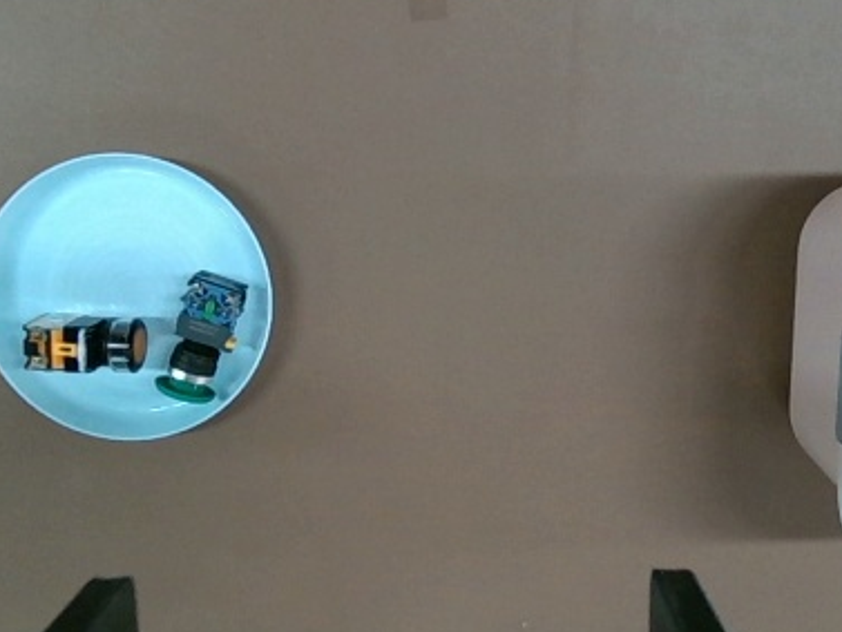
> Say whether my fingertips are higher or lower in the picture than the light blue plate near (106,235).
lower
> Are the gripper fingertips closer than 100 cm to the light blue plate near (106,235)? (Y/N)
Y
